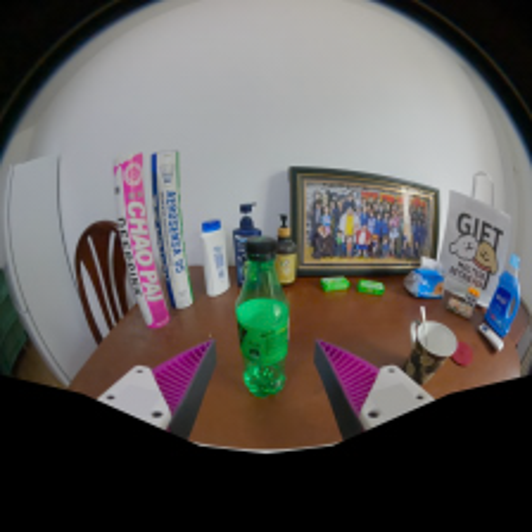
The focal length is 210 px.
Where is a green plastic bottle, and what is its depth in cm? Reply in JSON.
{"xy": [262, 312], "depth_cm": 22.0}
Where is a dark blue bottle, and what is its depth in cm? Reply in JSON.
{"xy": [245, 229], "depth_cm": 55.4}
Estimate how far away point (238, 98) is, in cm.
53.8
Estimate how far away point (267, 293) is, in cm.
22.0
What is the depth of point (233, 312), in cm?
50.9
